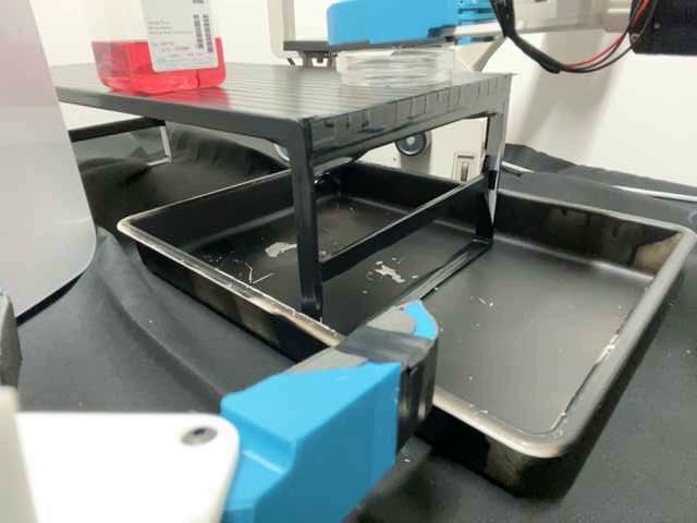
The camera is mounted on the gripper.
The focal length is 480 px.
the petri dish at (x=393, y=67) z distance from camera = 32 cm.
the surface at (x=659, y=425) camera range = 25 cm.
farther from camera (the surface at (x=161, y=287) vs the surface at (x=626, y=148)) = The surface at (x=626, y=148).
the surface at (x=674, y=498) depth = 21 cm.
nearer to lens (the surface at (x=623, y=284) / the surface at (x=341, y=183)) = The surface at (x=623, y=284).
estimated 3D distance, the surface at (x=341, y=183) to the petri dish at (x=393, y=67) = 25 cm.
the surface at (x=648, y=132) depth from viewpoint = 61 cm.
